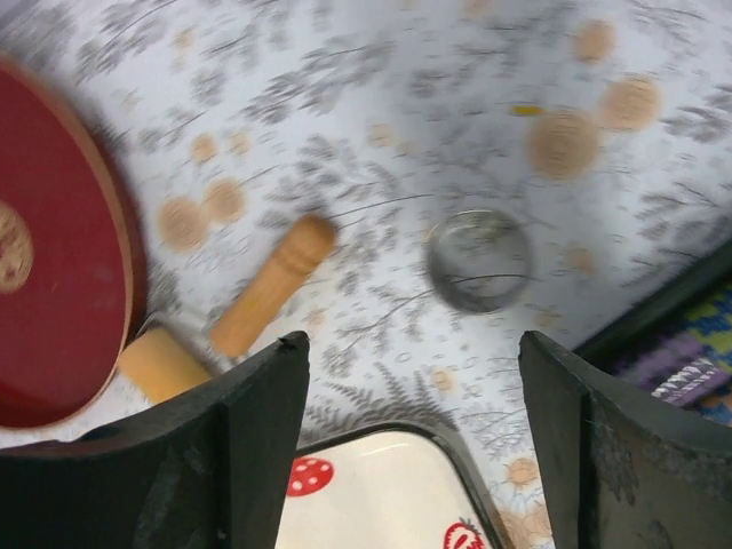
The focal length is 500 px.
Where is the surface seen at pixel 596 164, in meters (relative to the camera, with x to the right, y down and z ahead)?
(0.129, -0.062, 0.264)

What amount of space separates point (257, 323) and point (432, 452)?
5.79 inches

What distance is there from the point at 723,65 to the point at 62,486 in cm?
31.0

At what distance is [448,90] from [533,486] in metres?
0.26

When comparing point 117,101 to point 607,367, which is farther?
point 117,101

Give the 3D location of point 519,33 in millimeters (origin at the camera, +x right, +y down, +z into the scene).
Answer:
(85, -134, 267)

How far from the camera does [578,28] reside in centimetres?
25.6

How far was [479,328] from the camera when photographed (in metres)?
0.31

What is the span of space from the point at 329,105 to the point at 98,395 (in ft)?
0.91

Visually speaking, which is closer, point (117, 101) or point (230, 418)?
point (230, 418)

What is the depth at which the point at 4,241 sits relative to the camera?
424 mm

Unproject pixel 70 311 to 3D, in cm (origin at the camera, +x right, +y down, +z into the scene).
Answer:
(-23.4, 3.0, 41.6)

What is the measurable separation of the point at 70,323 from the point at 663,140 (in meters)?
0.44

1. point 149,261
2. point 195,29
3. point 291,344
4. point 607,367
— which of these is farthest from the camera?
point 149,261

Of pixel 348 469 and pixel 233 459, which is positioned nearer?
pixel 233 459

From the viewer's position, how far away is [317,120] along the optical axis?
0.32 m

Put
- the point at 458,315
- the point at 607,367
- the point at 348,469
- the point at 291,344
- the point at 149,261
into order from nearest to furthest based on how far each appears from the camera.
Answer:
1. the point at 291,344
2. the point at 607,367
3. the point at 458,315
4. the point at 348,469
5. the point at 149,261

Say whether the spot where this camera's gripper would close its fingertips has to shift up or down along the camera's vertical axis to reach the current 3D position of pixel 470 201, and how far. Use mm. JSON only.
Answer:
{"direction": "up", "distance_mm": 64}

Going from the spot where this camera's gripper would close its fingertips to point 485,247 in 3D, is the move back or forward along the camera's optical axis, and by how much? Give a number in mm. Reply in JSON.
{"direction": "forward", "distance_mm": 147}

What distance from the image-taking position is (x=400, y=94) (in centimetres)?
29.6

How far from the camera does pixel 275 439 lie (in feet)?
0.38

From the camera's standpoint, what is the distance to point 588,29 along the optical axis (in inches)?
10.01

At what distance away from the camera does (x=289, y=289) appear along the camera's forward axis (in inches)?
12.68

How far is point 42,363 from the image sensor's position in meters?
0.44

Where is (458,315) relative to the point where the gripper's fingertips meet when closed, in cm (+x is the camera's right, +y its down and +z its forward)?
(4.4, 0.6, 16.2)

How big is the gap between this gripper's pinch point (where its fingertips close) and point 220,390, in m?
0.07

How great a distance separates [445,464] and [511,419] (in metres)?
0.06
